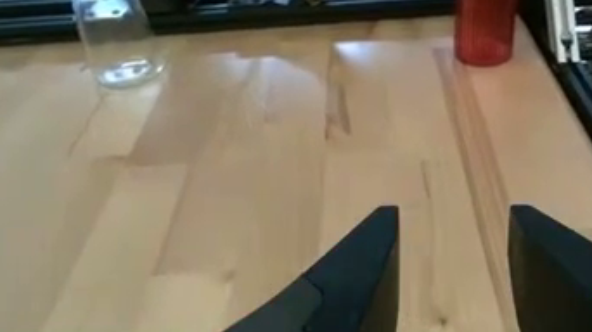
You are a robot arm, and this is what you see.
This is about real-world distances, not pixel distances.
The segment joining the spot at pixel (x=281, y=310) and the spot at pixel (x=565, y=80) has a length of 43.4 cm.
The distance from the camera to the spot at pixel (x=186, y=92) is 48.9 cm.
A straight line from the spot at pixel (x=243, y=280) to the spot at pixel (x=187, y=165) would be 11.8 cm long.
In camera coordinates, the spot at pixel (x=570, y=30) has a depth of 44.6 cm.
Along the viewing axis, the spot at pixel (x=276, y=18) lies beyond the spot at pixel (x=187, y=165) by 14.8 cm.
The scene depth at the spot at pixel (x=565, y=80) is 42.9 cm.
